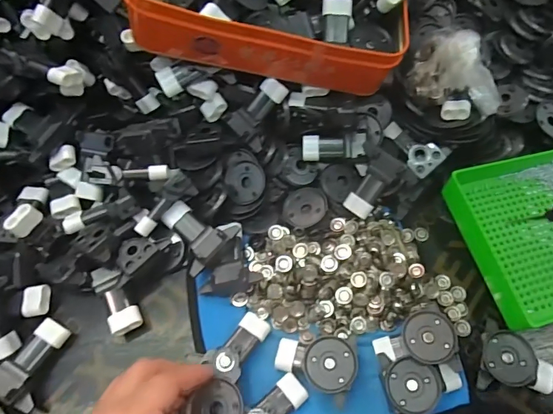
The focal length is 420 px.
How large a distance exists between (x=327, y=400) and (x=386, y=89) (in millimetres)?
296

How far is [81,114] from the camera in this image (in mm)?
425

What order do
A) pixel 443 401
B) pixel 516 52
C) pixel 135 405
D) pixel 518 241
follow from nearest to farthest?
1. pixel 135 405
2. pixel 443 401
3. pixel 518 241
4. pixel 516 52

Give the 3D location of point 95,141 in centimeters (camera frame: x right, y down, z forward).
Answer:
(-17.3, -6.3, 41.4)

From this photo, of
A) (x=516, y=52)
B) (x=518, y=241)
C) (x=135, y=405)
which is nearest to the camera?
(x=135, y=405)

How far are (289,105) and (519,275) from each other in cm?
26.0

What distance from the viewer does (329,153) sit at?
1.321 ft

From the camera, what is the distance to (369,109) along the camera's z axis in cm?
41.8

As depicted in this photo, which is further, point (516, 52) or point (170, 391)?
point (516, 52)

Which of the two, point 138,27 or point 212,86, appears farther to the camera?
point 212,86

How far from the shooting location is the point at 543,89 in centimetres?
41.2

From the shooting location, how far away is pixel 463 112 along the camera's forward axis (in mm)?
378

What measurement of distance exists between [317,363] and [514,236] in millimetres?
217

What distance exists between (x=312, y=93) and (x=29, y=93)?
275mm

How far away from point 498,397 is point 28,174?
497mm

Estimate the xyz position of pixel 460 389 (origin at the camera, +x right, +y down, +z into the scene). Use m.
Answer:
(0.152, 0.151, 0.334)

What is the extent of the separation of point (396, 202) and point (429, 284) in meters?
0.086

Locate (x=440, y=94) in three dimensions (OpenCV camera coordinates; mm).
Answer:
(157, -107, 387)

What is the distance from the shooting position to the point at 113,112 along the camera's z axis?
1.424 feet

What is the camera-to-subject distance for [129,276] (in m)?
0.370

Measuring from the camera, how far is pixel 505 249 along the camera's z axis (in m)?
0.368

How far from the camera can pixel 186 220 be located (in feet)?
1.290

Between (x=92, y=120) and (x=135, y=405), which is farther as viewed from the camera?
(x=92, y=120)
